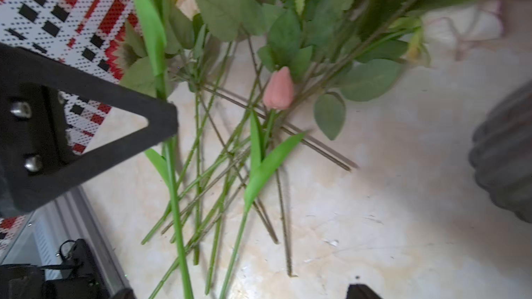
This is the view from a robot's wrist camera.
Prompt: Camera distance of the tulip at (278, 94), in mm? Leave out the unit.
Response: 267

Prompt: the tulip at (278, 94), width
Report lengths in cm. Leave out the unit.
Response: 3.1

